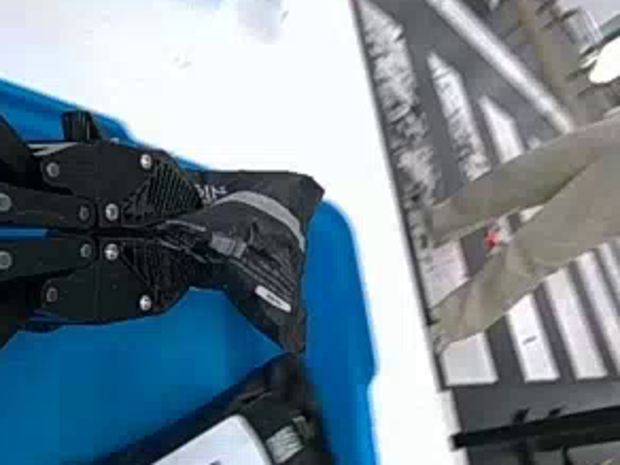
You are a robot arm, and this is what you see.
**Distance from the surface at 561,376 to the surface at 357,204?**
266.4 centimeters

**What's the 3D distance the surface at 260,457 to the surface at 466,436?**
151.0 centimeters

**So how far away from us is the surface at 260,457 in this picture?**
24.0 centimeters

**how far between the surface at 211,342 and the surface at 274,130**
22.1 centimeters

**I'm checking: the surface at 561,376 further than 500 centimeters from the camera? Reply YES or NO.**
NO

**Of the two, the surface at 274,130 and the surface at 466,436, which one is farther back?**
The surface at 466,436

